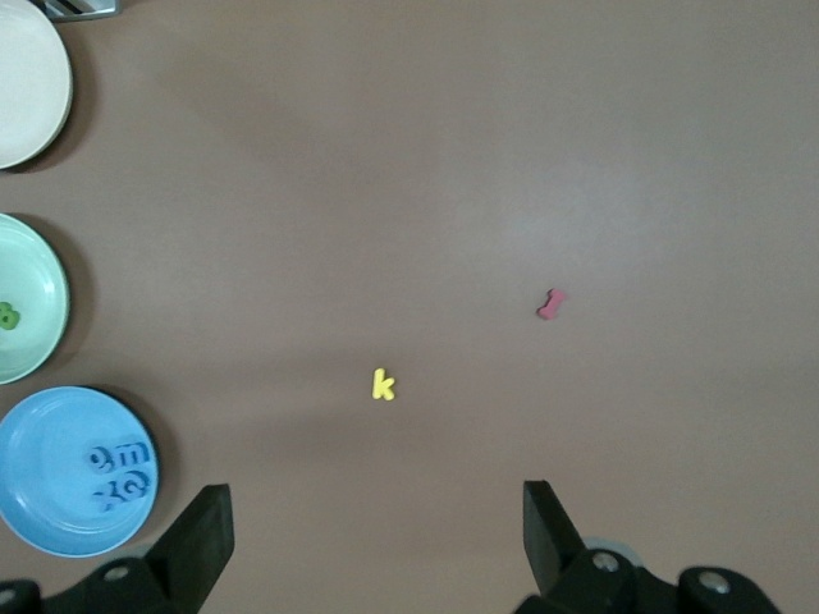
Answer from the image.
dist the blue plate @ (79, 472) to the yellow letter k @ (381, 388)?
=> approx. 0.374 meters
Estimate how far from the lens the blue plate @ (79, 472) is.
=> approx. 0.579 meters
